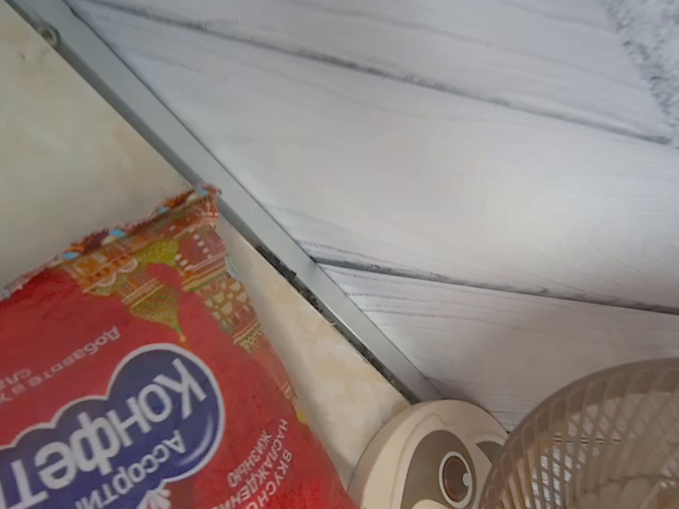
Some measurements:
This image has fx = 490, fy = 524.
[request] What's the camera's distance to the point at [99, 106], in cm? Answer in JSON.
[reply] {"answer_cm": 30.5}
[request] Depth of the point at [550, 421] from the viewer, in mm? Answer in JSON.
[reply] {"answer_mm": 265}
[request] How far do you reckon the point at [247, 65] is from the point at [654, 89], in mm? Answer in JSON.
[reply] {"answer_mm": 200}
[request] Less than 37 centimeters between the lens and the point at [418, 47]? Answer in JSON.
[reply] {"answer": true}
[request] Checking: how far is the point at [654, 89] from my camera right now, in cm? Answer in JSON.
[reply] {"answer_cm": 21.2}
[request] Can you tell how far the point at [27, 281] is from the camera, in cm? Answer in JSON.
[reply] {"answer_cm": 23.2}
